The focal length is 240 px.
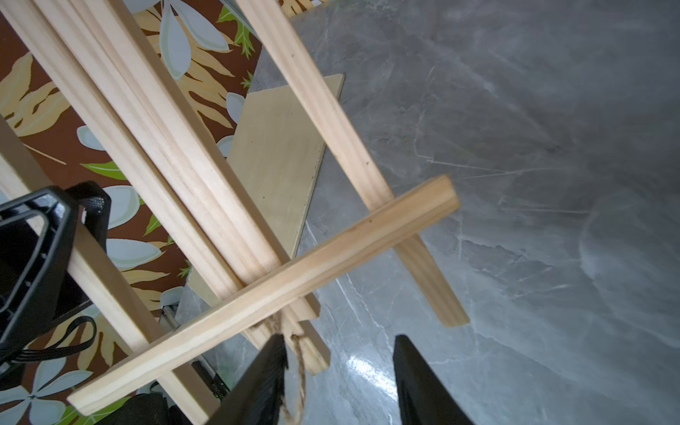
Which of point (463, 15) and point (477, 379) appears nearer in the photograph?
point (477, 379)

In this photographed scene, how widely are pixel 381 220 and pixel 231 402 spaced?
0.07m

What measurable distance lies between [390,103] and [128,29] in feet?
1.01

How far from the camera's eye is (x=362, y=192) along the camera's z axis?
11.3 centimetres

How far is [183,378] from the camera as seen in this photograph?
0.500 feet

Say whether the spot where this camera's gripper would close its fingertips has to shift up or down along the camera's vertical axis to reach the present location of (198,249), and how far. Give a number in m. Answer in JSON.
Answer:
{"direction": "up", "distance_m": 0.032}

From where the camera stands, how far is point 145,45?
4.32 inches

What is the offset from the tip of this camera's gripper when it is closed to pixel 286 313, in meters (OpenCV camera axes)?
(-0.031, 0.005, 0.044)

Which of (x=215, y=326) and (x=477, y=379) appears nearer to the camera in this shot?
(x=215, y=326)

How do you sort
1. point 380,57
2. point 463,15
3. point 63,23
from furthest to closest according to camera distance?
point 380,57
point 463,15
point 63,23

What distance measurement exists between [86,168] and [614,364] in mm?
761

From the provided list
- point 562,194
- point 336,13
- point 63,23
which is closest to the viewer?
point 63,23

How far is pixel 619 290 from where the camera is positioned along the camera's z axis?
0.618 ft

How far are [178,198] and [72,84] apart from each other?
6.4cm

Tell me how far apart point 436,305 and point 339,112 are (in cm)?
10.5

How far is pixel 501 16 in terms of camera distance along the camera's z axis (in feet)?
0.94

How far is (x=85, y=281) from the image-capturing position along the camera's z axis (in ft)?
0.44

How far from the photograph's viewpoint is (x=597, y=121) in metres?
0.22

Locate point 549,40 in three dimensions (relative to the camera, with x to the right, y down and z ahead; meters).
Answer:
(0.225, -0.170, 0.254)

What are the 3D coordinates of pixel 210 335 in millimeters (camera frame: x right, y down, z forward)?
(-63, 57, 117)

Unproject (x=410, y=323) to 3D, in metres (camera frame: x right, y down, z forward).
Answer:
(0.081, 0.118, 0.269)

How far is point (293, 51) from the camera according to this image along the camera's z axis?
10.1 centimetres

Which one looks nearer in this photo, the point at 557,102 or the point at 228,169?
the point at 228,169

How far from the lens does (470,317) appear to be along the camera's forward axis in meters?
0.24

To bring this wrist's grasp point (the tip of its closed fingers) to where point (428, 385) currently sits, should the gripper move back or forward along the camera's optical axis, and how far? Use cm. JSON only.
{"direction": "back", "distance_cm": 2.8}

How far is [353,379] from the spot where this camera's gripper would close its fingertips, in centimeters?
24.3

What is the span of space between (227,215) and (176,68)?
59.5 cm
